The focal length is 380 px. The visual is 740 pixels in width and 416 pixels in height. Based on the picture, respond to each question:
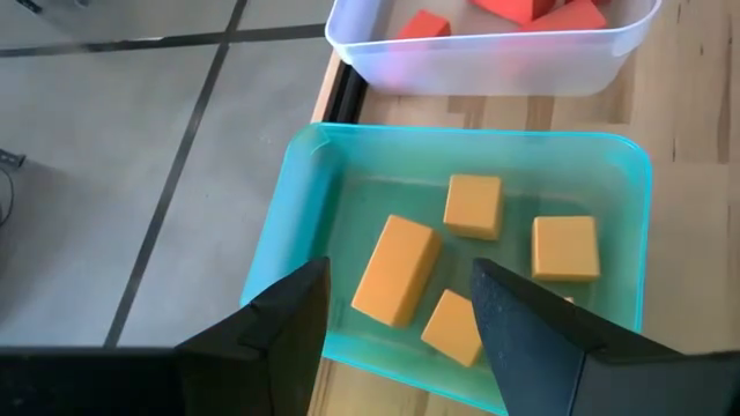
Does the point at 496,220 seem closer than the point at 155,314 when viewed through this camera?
Yes

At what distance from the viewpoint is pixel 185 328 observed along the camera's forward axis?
1345 millimetres

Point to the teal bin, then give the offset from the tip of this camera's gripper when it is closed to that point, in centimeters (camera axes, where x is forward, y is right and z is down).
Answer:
(463, 254), offset (12.5, 4.6, 0.8)

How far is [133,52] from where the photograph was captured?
207.9cm

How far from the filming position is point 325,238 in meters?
0.27

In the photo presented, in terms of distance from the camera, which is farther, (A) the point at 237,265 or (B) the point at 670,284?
(A) the point at 237,265

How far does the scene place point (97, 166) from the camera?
186.0cm

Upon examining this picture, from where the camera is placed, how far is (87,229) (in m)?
1.73

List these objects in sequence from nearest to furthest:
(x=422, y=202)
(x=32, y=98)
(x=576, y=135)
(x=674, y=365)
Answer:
(x=674, y=365) < (x=576, y=135) < (x=422, y=202) < (x=32, y=98)

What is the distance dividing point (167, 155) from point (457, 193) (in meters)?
1.79

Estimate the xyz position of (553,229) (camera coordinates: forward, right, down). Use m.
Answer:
(0.193, 0.094, 0.009)

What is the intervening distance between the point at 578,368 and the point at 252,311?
5.8 centimetres

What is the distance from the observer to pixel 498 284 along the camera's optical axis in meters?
0.09

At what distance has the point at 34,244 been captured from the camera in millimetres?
1852

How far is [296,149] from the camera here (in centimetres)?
23.4

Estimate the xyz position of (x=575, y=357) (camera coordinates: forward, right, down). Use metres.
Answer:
(0.062, 0.034, 0.025)

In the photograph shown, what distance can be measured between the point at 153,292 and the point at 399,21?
60.01 inches

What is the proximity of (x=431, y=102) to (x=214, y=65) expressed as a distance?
1.81 metres
